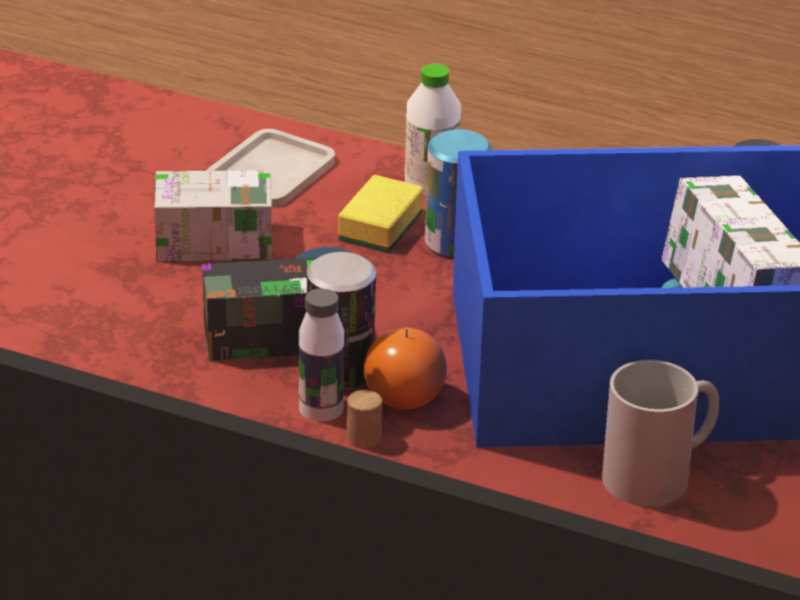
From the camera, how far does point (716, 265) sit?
2401 millimetres

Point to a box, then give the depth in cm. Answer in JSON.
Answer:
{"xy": [213, 215], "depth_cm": 257.9}

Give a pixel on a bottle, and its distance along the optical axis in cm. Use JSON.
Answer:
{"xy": [428, 120], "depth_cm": 267.7}

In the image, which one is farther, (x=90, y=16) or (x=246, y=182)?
(x=90, y=16)

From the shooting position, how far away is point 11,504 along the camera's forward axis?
7.078ft

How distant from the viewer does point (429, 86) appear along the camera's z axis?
8.760ft

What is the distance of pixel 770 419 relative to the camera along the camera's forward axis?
2360 millimetres

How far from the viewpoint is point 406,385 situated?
235.9cm

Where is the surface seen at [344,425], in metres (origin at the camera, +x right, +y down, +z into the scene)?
(-0.053, 0.119, 2.379)

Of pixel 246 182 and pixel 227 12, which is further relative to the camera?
pixel 227 12

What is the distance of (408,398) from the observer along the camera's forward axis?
2367mm

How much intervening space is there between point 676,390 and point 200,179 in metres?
0.600

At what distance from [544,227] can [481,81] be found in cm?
181.4

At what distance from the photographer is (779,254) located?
2.356m

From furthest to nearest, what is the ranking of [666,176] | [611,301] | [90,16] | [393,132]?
[90,16] → [393,132] → [666,176] → [611,301]

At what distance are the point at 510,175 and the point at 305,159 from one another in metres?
0.368

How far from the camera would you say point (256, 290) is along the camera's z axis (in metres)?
2.434

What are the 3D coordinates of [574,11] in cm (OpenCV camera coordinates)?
(31.6, -52.2, 453.4)

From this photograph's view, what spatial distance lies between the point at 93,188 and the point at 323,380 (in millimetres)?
493
